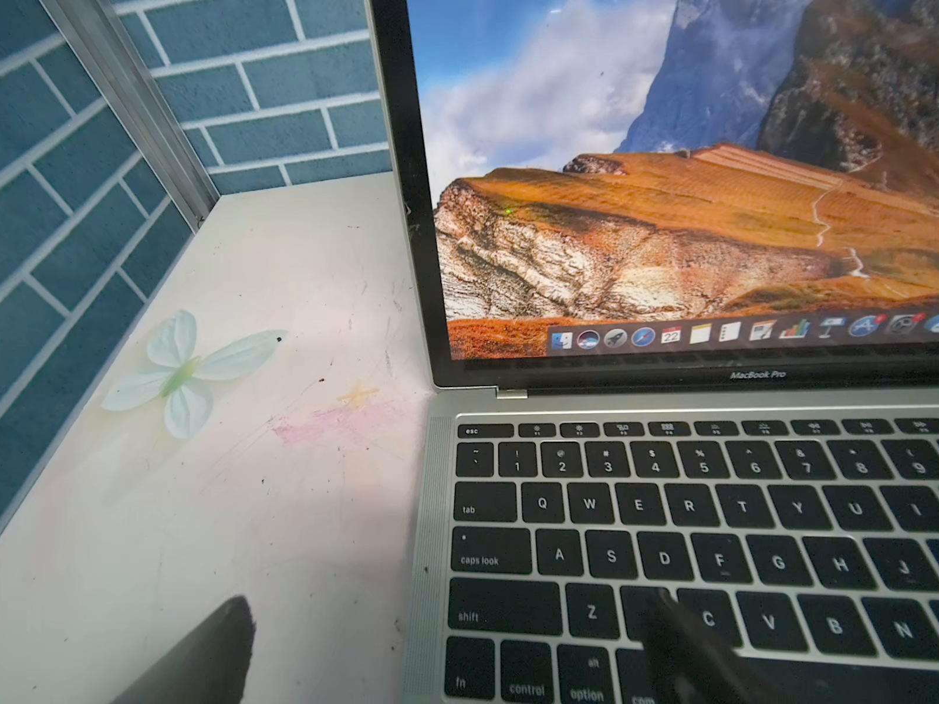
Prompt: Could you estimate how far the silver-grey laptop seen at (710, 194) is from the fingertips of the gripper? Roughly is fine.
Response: 14 centimetres.

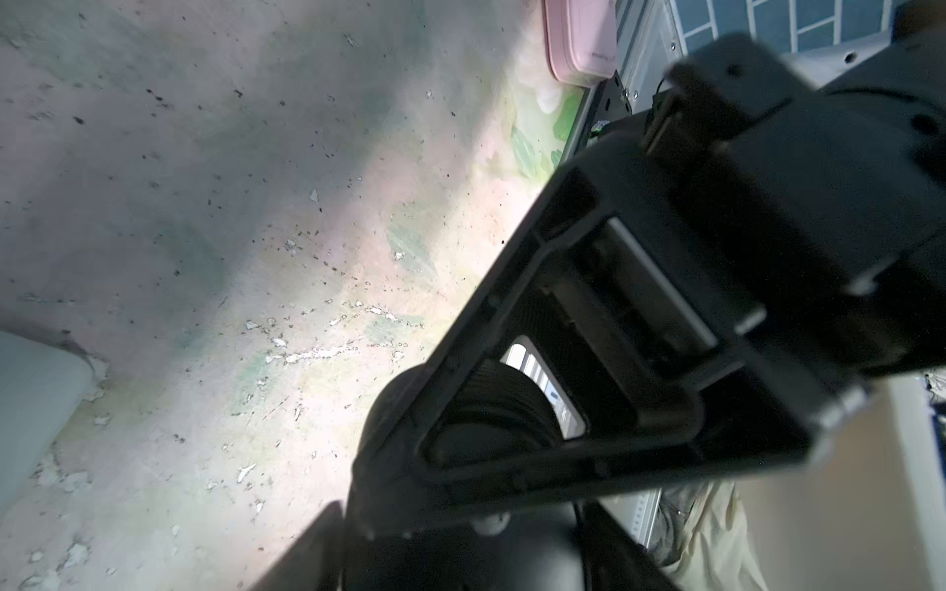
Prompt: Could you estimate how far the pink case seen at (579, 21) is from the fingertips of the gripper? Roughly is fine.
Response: 37 centimetres.

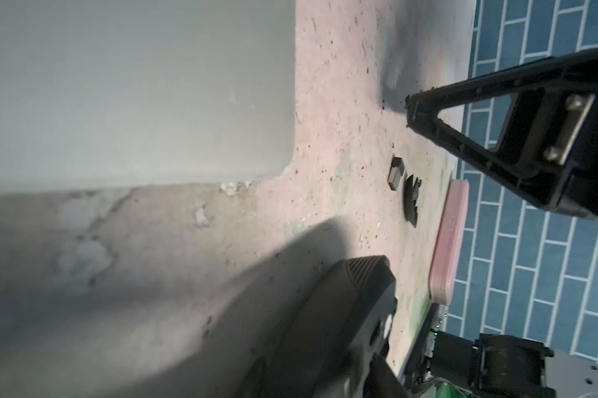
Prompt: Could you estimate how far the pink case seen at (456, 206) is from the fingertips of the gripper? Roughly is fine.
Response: 42 centimetres.

